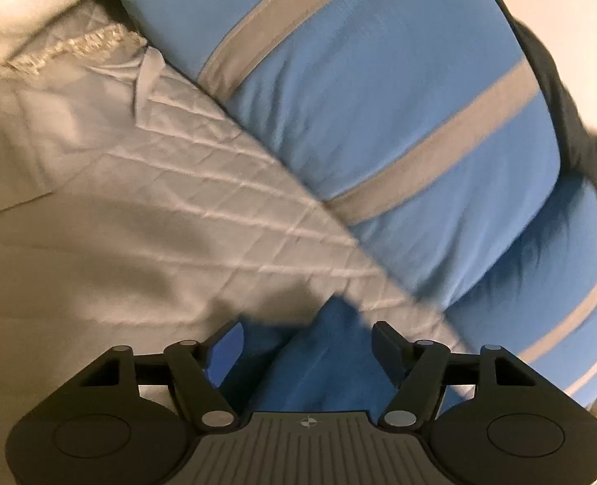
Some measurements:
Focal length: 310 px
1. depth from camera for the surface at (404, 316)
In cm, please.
Roughly 35.7 cm from the viewpoint.
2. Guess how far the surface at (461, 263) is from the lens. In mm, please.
About 341 mm.
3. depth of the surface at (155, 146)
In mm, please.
It's roughly 240 mm from the lens.
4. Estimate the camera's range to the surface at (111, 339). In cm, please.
The depth is 14.9 cm.
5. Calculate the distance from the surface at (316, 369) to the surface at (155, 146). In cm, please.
It comes to 22.1 cm.
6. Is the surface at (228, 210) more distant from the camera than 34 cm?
no
